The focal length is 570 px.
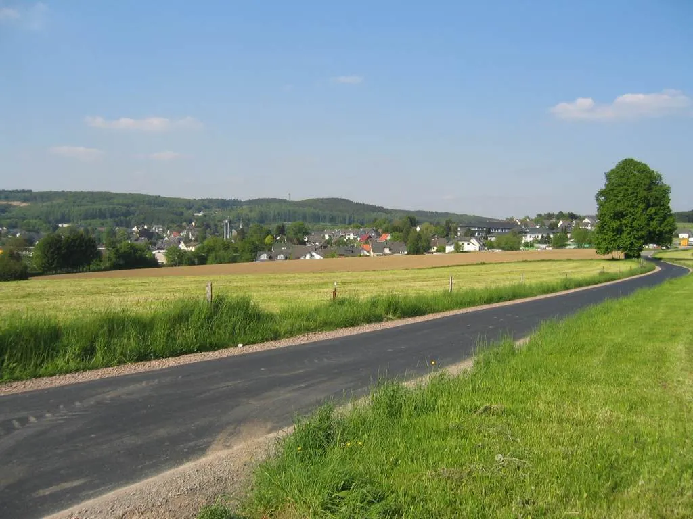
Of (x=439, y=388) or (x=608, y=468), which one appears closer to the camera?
(x=608, y=468)

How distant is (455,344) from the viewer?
13.2 m

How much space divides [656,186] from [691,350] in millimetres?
68606

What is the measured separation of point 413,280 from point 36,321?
37.2 m

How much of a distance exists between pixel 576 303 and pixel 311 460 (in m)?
20.9

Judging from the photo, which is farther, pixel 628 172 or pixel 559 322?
pixel 628 172

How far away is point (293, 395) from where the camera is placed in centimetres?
830

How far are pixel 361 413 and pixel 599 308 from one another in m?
13.4

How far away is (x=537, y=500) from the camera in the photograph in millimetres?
4289

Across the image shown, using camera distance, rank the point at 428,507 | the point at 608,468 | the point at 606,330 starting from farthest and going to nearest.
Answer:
the point at 606,330
the point at 608,468
the point at 428,507

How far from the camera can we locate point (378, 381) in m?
7.68

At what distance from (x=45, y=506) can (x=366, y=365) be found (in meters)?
6.42

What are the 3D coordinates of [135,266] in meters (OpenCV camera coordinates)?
(-28.74, 0.97, 77.44)

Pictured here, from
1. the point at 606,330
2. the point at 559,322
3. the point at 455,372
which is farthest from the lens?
the point at 559,322

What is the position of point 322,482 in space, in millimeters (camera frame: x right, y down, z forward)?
(-180, 1668, 4262)

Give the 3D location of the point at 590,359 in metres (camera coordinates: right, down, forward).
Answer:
(4.12, 1.69, 9.62)

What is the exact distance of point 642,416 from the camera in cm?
641

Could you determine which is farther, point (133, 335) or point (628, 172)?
point (628, 172)

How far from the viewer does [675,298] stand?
2214 cm

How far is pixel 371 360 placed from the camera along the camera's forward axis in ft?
36.0

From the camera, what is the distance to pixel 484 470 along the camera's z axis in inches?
188

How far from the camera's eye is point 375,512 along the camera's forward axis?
3.96 metres

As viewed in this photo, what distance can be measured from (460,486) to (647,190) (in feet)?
247
